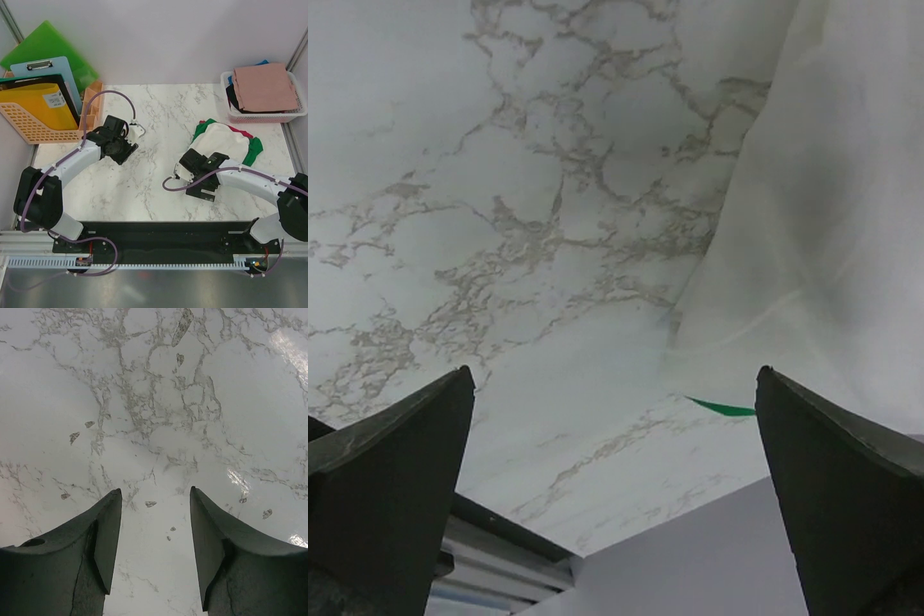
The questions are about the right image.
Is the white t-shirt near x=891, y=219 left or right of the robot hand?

Right.

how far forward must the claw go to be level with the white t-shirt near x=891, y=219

About 0.031 meters.

